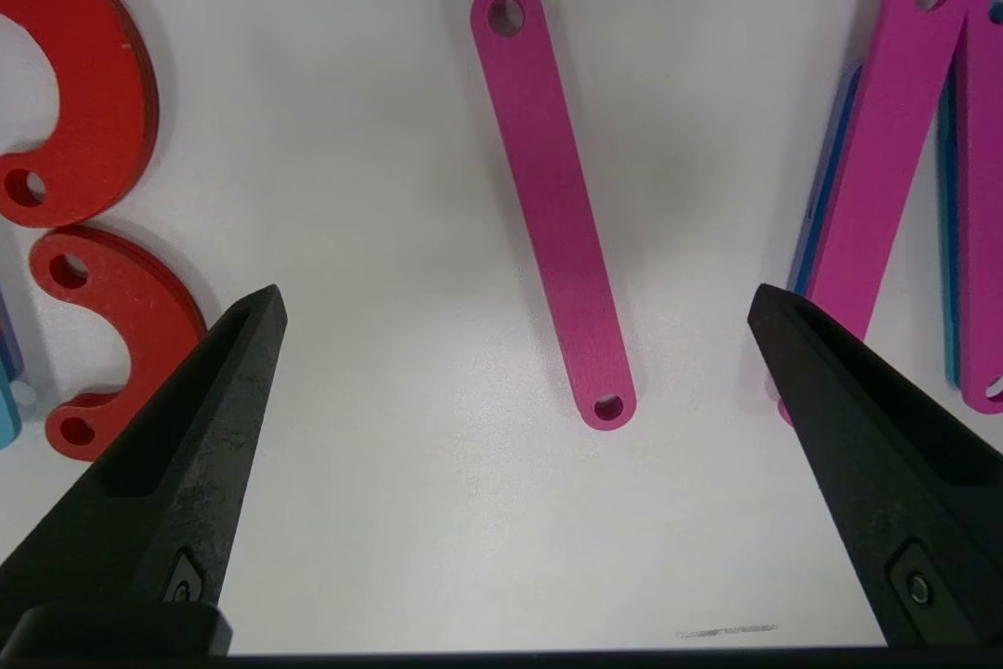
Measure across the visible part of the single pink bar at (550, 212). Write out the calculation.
Physical size ≈ 1.9 cm
Endpoints: (523, 220), (590, 202)
Apparent size = √((590 - 523)² + (220 - 202)²) = 69 px
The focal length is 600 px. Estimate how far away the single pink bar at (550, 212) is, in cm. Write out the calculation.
Distance from the camera = focal length · physical size / apparent size = 600 · 1.9 / 69 = 16.5 cm
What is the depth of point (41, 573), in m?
0.064
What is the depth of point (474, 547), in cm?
21.0
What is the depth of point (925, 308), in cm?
18.7
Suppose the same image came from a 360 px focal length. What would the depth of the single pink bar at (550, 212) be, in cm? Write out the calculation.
Distance from the camera = focal length · physical size / apparent size = 360 · 1.9 / 69 = 9.9 cm
